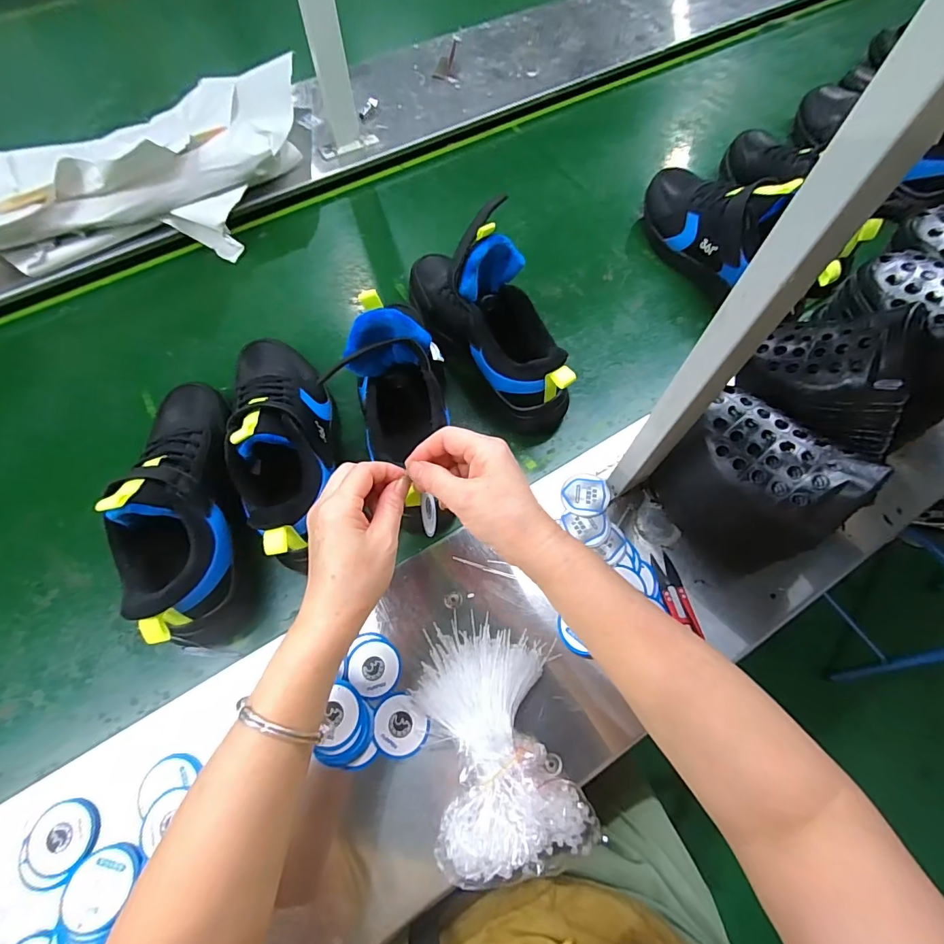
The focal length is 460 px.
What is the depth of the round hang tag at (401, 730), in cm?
39.0
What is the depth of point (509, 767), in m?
0.346
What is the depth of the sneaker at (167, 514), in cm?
44.9
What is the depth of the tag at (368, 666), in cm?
41.0
